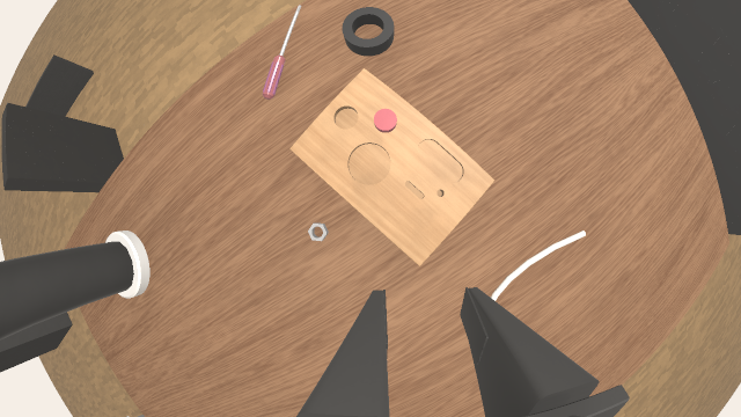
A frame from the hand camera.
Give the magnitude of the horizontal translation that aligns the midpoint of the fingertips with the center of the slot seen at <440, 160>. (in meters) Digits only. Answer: 0.082
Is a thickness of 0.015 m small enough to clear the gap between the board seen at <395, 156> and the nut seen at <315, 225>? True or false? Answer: true
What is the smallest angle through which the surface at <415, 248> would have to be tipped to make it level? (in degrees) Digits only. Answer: 0
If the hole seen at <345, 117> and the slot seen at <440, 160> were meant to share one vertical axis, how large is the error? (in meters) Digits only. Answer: 0.093
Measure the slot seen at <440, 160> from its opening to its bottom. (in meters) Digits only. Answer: 0.004
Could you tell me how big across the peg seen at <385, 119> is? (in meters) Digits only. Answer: 0.020
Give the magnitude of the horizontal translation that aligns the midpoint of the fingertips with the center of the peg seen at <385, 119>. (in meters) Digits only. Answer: 0.112
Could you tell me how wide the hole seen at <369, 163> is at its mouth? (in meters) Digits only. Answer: 0.038
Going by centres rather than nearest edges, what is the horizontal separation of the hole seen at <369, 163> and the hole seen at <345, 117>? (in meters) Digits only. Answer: 0.048
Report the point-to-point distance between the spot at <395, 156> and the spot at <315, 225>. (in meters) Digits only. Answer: 0.097
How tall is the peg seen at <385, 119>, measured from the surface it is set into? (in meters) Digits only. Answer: 0.008
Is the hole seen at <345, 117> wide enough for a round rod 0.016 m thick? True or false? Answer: true
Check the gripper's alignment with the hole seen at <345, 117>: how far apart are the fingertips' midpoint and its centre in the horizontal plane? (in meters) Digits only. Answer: 0.128
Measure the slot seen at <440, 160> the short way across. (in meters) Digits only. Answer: 0.021
